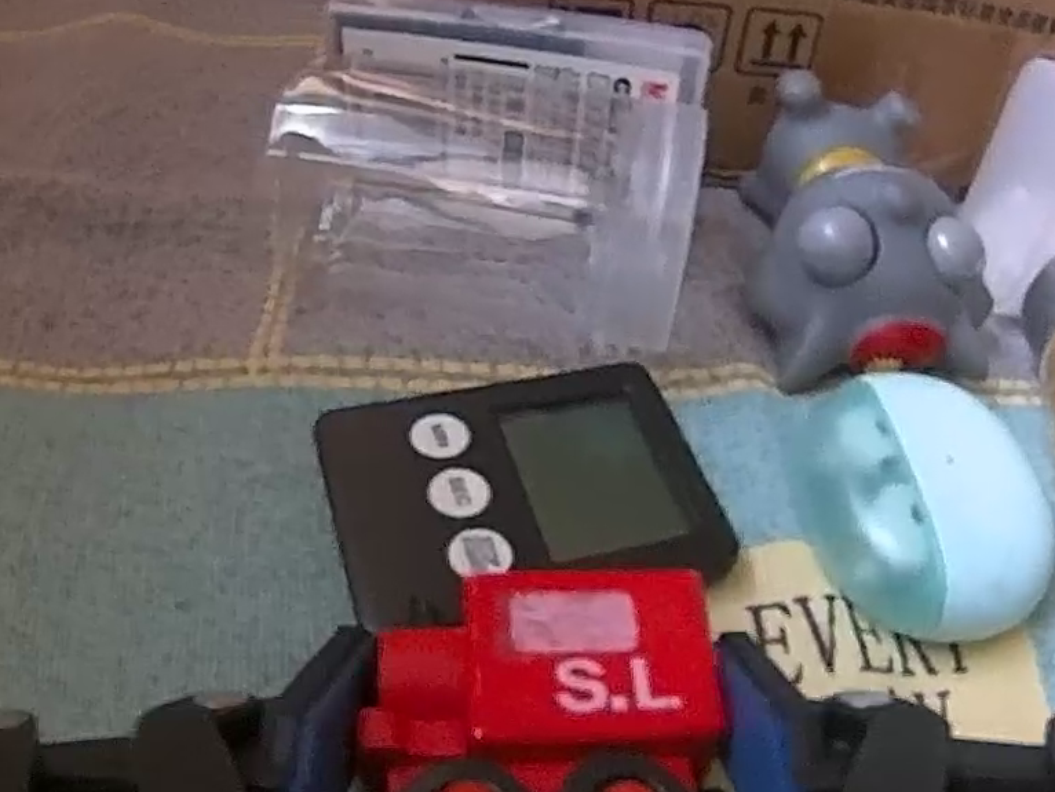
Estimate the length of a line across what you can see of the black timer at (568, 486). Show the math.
Real span ≈ 6.9 cm
Opposite edges: (335, 525), (698, 465)
Span in pixels = √((698 − 335)² + (525 − 465)²) = 368 px
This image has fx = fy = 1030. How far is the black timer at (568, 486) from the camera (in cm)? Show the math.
Distance from the camera = focal length × real span ÷ span in pixels = 1030 × 6.9 ÷ 368 = 19.3 cm
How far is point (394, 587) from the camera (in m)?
0.168
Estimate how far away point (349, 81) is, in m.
0.220
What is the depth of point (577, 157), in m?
0.207
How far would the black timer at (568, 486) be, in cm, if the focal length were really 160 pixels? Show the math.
Distance from the camera = focal length × real span ÷ span in pixels = 160 × 6.9 ÷ 368 = 3.0 cm
